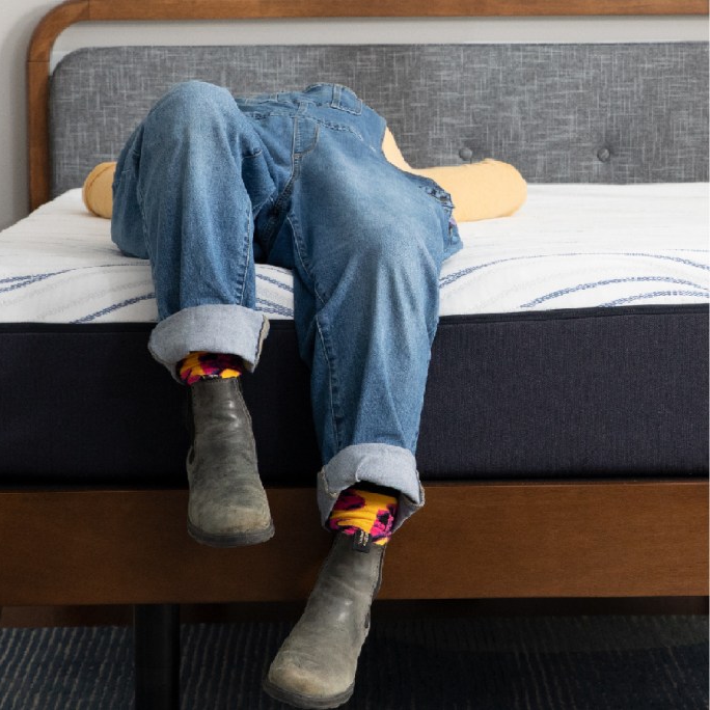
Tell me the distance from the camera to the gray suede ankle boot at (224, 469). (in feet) 7.2 ft
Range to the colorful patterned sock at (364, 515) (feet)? 7.3 ft
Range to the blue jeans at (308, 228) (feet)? 7.9 ft
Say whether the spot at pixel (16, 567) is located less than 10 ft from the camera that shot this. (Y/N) Y
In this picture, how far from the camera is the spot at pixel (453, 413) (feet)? 7.7 ft
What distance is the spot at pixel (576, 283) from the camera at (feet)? 7.8 ft
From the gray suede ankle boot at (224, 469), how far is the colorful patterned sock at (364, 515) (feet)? 0.7 ft
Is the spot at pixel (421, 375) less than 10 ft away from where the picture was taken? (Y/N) Y
